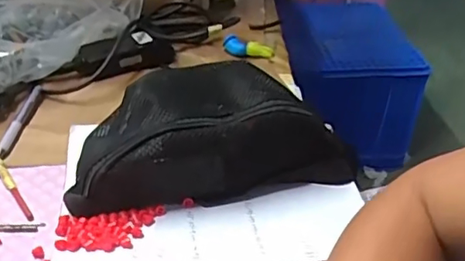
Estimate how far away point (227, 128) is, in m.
0.507
